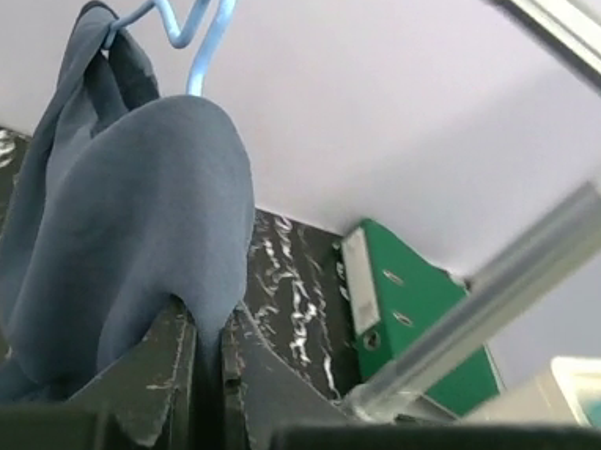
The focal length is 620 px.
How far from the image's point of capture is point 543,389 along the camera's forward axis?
67.8 cm

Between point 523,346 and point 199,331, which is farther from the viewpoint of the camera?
point 523,346

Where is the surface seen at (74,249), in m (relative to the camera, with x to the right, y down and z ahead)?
(-0.058, 0.006, 0.151)

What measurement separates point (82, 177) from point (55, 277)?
0.092ft

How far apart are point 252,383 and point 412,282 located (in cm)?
93.8

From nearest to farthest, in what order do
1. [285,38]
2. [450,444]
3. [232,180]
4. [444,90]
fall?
[450,444], [232,180], [285,38], [444,90]

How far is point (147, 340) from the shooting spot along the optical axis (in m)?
0.103

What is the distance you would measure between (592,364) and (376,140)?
0.424 m

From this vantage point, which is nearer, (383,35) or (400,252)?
(383,35)

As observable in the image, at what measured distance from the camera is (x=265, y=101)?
863 millimetres

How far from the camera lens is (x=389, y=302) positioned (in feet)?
2.996

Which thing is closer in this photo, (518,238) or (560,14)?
(560,14)

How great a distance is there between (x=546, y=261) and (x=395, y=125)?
705mm

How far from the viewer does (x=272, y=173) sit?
96.7 cm

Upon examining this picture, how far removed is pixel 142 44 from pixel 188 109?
66.7cm

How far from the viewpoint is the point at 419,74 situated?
879mm

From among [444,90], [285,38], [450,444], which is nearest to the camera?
[450,444]

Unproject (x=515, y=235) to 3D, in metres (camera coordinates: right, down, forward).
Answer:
(0.394, 0.019, 1.194)

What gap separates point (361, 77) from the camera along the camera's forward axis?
2.837 feet

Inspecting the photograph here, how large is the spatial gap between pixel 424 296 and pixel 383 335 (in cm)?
16.2

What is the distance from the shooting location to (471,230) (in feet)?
3.800

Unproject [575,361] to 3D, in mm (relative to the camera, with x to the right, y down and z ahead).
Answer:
(295, 148, 703)

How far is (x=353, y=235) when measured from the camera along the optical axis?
103.9 centimetres
